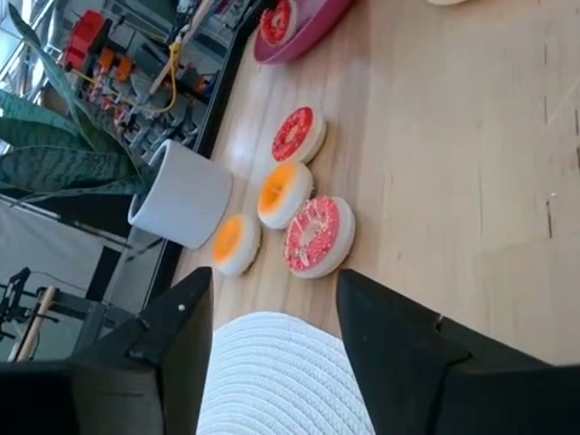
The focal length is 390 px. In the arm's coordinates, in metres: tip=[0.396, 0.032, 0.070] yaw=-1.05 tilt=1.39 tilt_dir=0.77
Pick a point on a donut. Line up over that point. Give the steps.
Donut: at (323, 227)
Where the gripper would land: (444, 377)
Offset right in the image: about -0.019 m
Offset up in the image: about 0.088 m
Image right, in the arm's axes = (cos(yaw), sin(yaw)) = (cos(-1.05), sin(-1.05)) = (0.498, -0.867)
Image up, in the arm's axes = (-sin(yaw), cos(yaw)) = (0.867, 0.498)
Move = offset right * image right + offset up * image up = -0.019 * (0.498, -0.867) + 0.088 * (0.867, 0.498) = (0.067, 0.060) m
New position = tip + move = (0.396, 0.032) + (0.067, 0.060) = (0.463, 0.092) m
Distance to move = sqrt(0.067^2 + 0.060^2) = 0.090 m
Lined up already (within 0.02 m)? 0.090 >= 0.02, so no
